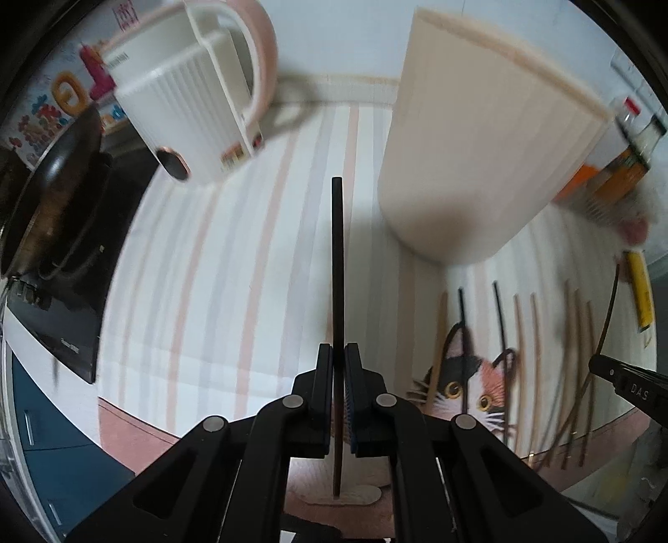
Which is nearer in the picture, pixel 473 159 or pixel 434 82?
pixel 434 82

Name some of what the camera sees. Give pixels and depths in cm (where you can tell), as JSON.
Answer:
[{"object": "striped cat-print mat", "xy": [208, 272], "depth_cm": 24.1}, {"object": "dark chopstick", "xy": [337, 250], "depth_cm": 12.6}, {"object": "pan", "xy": [54, 217]}, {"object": "pink handle", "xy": [264, 59]}, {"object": "tall cream ribbed utensil holder", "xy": [479, 158], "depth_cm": 11.4}]

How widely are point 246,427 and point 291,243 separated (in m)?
0.20

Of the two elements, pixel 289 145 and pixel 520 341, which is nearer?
pixel 520 341

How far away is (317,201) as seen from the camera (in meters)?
0.26

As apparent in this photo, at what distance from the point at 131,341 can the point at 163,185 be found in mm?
217

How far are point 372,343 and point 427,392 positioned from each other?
0.07 metres

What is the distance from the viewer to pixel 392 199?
0.21 m

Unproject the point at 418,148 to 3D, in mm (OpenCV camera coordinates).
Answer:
(53, -88, 144)

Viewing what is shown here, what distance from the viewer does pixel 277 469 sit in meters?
0.05

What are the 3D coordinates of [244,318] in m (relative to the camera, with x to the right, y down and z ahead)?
(-0.086, 0.032, 0.226)

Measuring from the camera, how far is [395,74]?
268 millimetres

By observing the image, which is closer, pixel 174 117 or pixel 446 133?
pixel 446 133

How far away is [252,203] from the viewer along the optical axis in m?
0.26

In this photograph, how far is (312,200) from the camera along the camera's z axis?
10.33 inches

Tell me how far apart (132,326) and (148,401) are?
0.09 metres

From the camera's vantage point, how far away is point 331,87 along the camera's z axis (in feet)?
0.97

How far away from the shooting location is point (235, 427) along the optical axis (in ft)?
0.21
